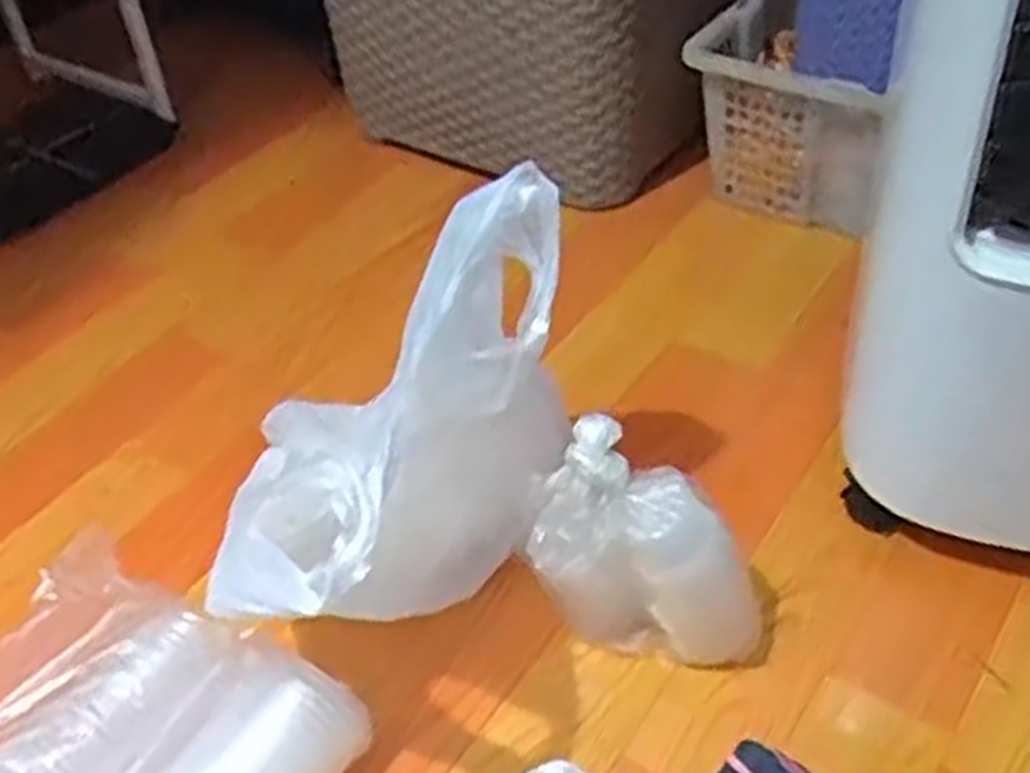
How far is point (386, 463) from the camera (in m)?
0.598
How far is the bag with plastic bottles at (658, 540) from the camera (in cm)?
68.0
